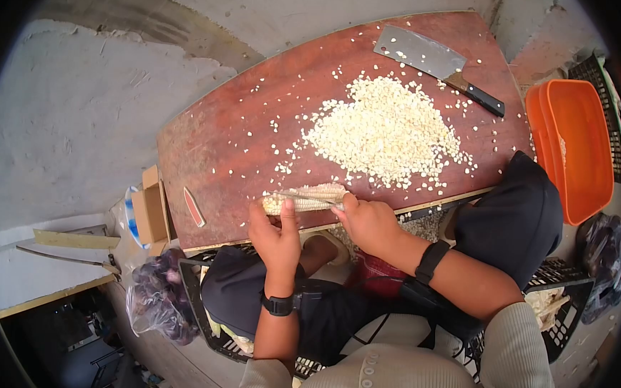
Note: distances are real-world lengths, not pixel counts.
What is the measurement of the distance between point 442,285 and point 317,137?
0.337 meters

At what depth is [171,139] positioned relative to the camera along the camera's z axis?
1.789ft

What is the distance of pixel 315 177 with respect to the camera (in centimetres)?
43.2

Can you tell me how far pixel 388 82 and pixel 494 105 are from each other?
222mm

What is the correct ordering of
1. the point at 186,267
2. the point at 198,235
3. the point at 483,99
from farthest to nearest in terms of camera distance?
the point at 186,267 → the point at 198,235 → the point at 483,99

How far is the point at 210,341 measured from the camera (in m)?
0.707

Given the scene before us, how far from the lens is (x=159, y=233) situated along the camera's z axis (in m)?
0.806

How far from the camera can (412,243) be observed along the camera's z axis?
0.302 metres

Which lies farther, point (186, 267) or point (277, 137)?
point (186, 267)

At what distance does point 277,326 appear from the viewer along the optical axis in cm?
30.6

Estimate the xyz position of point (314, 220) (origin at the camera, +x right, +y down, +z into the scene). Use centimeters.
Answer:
(0.8, 5.4, 44.4)

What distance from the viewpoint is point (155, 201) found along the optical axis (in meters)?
0.771

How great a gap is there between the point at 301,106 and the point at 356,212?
0.243 m

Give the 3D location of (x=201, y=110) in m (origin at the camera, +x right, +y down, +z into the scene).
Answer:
(-0.286, -0.225, 0.499)

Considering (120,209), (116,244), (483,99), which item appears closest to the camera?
(483,99)

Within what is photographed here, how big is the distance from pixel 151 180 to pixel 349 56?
0.883 metres

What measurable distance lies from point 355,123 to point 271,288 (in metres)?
0.315

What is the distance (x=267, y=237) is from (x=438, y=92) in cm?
40.1

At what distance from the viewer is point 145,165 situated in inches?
32.55

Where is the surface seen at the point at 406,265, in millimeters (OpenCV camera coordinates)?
(140, 103, 287)

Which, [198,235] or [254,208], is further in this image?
[198,235]

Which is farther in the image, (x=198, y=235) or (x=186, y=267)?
(x=186, y=267)

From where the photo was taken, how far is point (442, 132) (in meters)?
0.341
